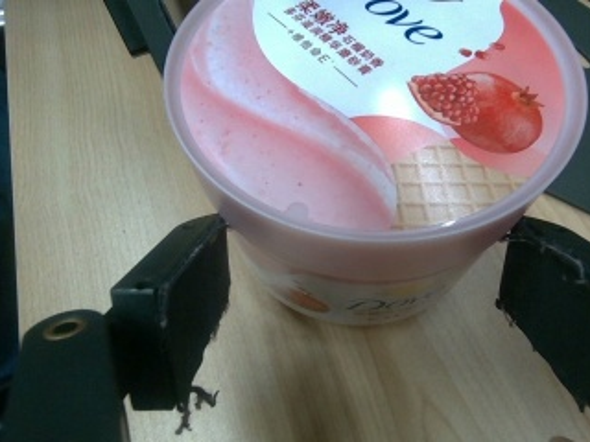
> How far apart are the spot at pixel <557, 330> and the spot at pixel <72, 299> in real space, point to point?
15.6 centimetres
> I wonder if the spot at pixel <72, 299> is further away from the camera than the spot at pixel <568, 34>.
no
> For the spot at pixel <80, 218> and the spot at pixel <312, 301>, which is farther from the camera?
the spot at pixel <80, 218>
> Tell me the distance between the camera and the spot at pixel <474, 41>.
7.8 centimetres
